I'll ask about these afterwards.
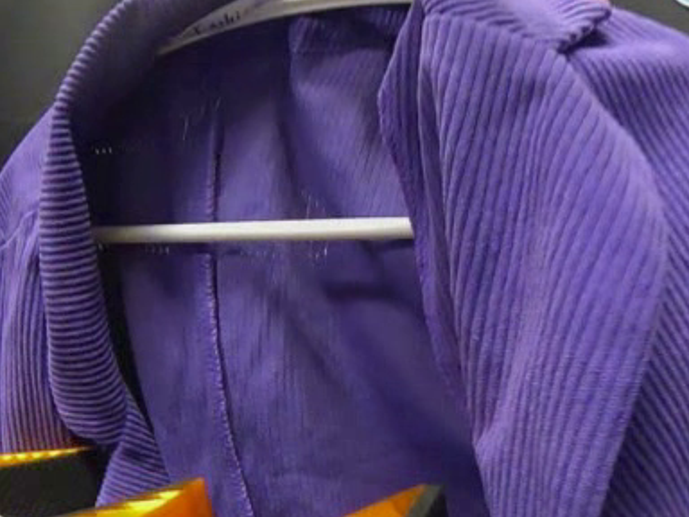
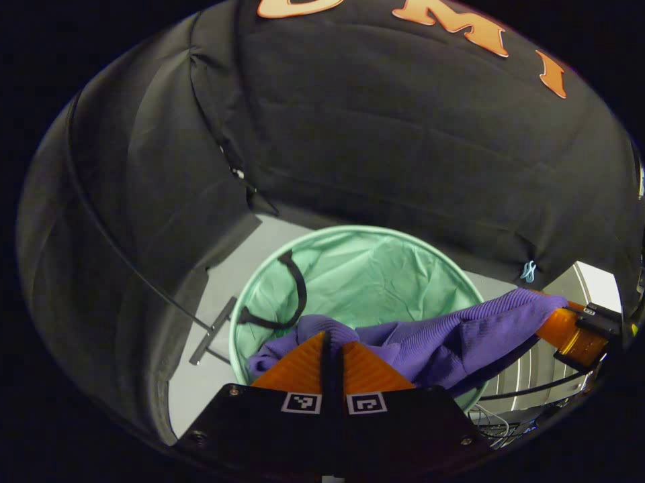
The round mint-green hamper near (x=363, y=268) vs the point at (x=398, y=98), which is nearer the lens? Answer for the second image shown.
the round mint-green hamper near (x=363, y=268)
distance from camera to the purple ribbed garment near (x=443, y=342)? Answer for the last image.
15.3 centimetres
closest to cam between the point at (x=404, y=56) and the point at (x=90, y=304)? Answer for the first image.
the point at (x=404, y=56)
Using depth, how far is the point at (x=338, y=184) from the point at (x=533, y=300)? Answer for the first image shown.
10.7 centimetres
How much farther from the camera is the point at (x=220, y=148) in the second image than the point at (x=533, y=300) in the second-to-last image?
53.2 centimetres
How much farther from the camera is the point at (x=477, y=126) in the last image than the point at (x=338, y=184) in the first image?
18.3 centimetres
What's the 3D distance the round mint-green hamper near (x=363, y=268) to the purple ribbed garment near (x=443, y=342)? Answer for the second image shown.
23.1 centimetres
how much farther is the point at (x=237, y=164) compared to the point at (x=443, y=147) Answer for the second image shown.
25.0 centimetres
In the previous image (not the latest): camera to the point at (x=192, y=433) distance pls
25.0 centimetres
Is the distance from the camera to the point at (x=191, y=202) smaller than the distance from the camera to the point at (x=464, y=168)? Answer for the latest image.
nope
